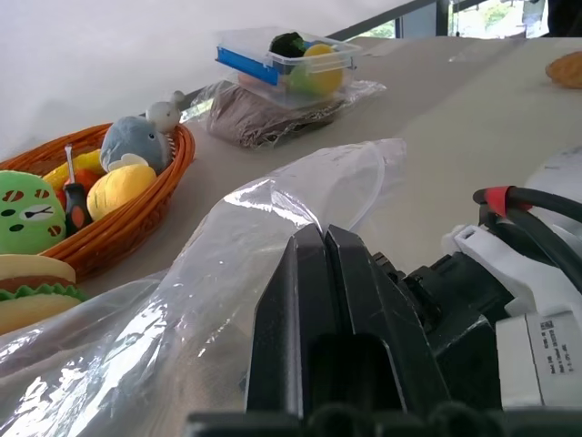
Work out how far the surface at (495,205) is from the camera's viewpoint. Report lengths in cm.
Around 13.5 cm.

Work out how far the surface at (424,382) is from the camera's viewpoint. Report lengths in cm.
Around 6.1 cm.

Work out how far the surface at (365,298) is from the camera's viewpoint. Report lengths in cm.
Around 6.6 cm.

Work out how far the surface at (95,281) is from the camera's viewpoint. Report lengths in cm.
Around 28.5 cm.

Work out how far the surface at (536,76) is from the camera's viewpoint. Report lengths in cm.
Around 42.2 cm.

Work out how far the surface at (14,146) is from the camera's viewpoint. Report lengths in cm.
Around 50.9 cm.

